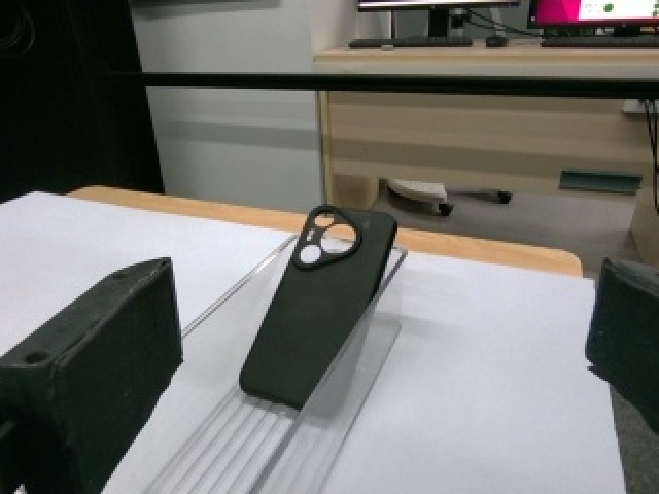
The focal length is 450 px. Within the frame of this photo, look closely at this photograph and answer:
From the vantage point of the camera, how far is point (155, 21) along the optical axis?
1.649 meters

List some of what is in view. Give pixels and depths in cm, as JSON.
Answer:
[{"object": "phone case", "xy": [320, 303], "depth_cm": 32.9}, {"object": "tray", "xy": [258, 437], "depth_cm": 28.4}]

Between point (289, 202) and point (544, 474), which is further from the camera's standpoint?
point (289, 202)

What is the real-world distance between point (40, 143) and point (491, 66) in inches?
58.07

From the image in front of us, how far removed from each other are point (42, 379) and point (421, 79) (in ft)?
3.765

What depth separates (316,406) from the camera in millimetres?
220

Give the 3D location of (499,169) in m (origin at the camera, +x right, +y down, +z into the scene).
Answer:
(0.555, -0.252, 1.442)

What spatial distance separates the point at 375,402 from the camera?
307 mm

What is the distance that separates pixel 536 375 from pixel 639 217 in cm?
182.6

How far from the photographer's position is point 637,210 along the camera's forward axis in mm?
1805

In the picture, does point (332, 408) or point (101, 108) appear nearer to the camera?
point (332, 408)

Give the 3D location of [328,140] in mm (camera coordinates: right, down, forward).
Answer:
(-3, -390, 1646)

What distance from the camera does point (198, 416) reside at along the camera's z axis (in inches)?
11.54

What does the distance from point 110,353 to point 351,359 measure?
0.199m

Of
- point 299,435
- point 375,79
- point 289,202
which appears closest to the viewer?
point 299,435

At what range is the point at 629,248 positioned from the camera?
5.694 feet

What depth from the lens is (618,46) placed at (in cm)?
128.0

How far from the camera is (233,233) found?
56.2 cm
